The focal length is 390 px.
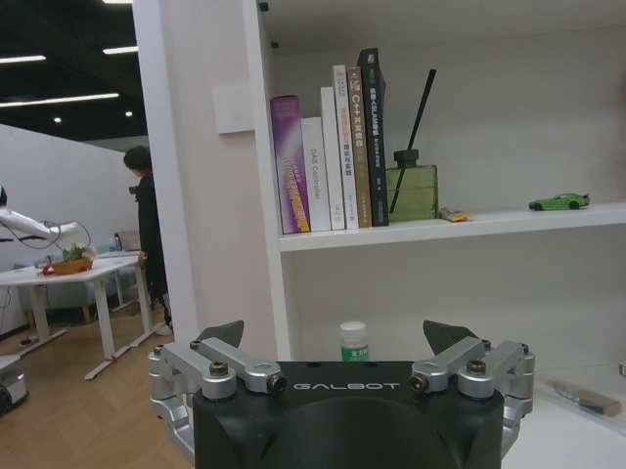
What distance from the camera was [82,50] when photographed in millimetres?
5143

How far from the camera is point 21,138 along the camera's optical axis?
4.103 meters

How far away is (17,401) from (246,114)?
2724 mm

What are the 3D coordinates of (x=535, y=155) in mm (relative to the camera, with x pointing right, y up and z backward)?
(432, 166, -749)

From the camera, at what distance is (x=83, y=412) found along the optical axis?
2268mm

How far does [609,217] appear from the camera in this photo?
20.58 inches

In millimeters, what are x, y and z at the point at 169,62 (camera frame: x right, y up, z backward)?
(-282, 347, -743)

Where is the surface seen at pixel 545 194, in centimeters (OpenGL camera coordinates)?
(45.7, 9.0, -75.8)

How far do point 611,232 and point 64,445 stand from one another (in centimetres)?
249.1

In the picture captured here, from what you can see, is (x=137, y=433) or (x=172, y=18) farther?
(x=137, y=433)

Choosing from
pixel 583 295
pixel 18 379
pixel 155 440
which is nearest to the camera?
pixel 583 295

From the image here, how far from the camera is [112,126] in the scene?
5714 mm

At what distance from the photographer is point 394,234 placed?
526 millimetres

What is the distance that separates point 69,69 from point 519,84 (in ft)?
20.934

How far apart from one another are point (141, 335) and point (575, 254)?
11.871ft

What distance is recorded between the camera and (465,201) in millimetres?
761

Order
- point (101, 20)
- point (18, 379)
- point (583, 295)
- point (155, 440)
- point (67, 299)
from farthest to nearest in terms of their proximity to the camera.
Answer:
point (101, 20)
point (67, 299)
point (18, 379)
point (155, 440)
point (583, 295)

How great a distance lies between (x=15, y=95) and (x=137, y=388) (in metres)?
5.020

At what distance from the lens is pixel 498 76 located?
2.399 feet

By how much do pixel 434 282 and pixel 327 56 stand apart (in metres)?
0.491

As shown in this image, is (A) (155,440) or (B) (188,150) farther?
(A) (155,440)

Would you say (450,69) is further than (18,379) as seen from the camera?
No

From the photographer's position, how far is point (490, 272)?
0.776 metres
